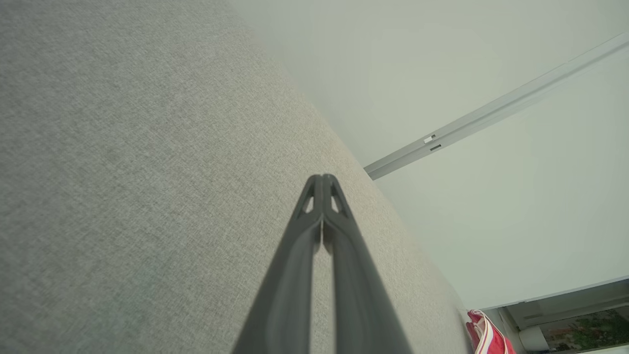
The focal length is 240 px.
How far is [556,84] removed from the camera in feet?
1.909

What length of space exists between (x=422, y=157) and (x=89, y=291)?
82.4 centimetres

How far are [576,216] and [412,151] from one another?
0.639 m

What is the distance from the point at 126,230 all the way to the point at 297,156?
7.30 inches

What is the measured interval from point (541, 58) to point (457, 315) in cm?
65.1

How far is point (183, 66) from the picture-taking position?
0.699 feet

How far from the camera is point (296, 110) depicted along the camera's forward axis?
1.135 ft

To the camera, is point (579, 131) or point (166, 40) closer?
point (166, 40)

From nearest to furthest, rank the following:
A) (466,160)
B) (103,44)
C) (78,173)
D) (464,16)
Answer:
(78,173)
(103,44)
(464,16)
(466,160)

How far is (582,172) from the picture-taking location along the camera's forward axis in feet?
2.310

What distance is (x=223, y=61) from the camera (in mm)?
265

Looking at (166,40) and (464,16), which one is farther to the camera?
(464,16)

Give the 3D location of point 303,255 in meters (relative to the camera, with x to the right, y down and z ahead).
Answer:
(-0.003, 0.024, 0.065)

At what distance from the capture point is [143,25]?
7.90 inches

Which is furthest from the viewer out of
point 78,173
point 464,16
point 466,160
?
point 466,160

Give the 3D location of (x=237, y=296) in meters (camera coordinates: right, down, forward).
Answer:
(-0.052, 0.086, 0.162)

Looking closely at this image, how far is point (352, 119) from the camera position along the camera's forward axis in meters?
0.749

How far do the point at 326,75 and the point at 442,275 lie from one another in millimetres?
606

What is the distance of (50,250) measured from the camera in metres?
0.105

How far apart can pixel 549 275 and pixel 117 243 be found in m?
1.427

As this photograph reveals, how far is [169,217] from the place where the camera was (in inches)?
5.89

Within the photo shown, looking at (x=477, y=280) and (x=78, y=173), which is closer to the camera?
(x=78, y=173)

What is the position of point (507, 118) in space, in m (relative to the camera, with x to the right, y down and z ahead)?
(0.553, -0.148, 0.671)
